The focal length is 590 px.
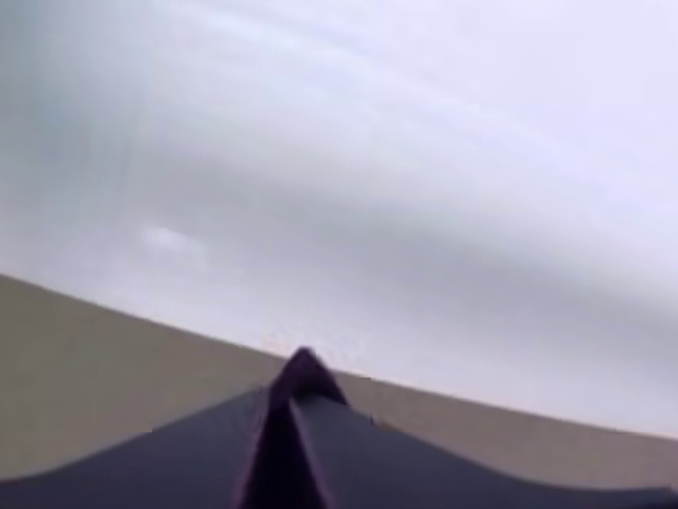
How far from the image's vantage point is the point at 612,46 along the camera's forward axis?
0.333 metres

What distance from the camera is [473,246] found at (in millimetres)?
457

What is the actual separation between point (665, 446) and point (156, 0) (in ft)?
2.245

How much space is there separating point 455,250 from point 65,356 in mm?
305

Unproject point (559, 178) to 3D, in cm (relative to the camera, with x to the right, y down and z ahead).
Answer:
(16.2, -5.4, 40.7)

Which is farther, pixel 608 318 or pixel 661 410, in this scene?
pixel 661 410

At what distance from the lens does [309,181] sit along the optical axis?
0.407 meters

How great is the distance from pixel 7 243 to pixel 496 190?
392 millimetres

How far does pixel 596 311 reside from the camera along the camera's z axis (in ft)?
1.726

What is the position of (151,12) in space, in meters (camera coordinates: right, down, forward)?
(-0.105, -0.140, 0.306)

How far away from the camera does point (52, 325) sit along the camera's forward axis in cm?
39.7

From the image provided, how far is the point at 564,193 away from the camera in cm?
41.8

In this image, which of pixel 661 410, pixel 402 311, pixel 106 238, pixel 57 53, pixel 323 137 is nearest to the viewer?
pixel 57 53

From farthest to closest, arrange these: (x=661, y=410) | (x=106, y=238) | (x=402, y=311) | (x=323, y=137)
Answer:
(x=661, y=410) → (x=402, y=311) → (x=106, y=238) → (x=323, y=137)

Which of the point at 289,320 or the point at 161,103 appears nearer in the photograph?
the point at 161,103

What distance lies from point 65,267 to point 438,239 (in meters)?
0.307

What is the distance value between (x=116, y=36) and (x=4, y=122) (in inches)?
4.47

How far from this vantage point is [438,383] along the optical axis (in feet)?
1.951

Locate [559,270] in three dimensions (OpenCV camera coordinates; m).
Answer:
(0.189, 0.014, 0.480)

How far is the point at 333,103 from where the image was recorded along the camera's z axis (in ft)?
1.181

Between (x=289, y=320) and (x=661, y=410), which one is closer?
(x=289, y=320)

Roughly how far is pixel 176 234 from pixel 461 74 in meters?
0.241

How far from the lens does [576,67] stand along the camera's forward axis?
34.4cm
